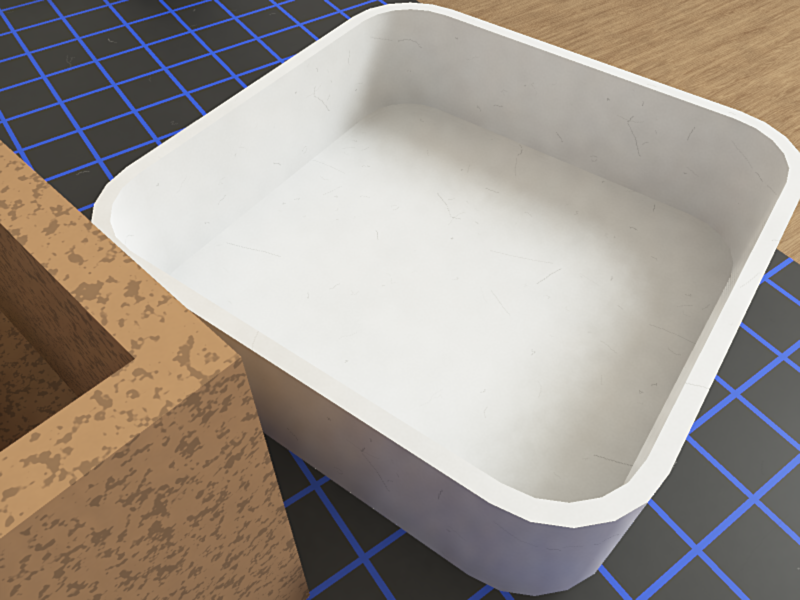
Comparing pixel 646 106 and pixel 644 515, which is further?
pixel 646 106

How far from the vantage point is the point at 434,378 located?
9.35 inches

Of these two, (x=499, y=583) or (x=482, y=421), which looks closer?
(x=499, y=583)

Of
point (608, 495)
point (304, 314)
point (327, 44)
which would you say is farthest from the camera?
point (327, 44)

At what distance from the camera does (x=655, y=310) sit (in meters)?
0.259

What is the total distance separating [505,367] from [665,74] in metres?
1.547

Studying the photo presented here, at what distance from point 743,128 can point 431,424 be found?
16.3 centimetres

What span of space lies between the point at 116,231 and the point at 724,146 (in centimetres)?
22.8

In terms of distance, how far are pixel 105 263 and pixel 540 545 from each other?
119 millimetres

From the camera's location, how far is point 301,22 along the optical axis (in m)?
0.397

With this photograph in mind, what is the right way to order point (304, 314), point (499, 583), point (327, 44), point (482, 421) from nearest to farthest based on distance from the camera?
1. point (499, 583)
2. point (482, 421)
3. point (304, 314)
4. point (327, 44)

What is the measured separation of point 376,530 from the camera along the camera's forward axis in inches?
8.11

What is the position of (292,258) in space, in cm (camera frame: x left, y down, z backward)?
(4.3, -1.7, -27.3)

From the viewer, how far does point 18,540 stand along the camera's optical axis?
0.282 feet

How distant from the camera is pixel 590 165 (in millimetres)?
308

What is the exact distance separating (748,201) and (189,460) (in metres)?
0.242

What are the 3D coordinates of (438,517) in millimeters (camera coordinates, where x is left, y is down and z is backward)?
(-10, 59, -183)

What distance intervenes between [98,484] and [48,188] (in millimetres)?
61

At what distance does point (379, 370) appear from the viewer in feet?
0.785

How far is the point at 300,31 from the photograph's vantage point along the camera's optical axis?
1.283 feet

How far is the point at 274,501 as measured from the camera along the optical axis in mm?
139

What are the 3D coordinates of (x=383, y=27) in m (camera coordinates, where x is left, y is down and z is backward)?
(0.008, -0.124, -0.307)

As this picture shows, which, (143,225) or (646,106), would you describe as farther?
(646,106)
